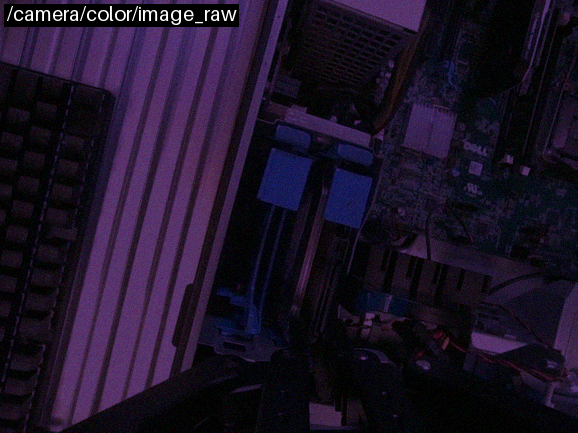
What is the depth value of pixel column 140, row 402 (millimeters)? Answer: 82 mm
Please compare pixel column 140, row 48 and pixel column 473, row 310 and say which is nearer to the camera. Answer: pixel column 473, row 310
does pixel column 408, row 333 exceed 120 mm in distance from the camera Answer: yes
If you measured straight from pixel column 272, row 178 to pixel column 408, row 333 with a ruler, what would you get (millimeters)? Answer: 145 mm
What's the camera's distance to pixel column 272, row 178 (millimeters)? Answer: 172 mm
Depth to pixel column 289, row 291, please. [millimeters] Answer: 192 mm
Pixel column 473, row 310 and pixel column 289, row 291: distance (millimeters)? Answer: 154 mm
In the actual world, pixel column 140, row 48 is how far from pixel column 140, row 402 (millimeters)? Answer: 317 mm
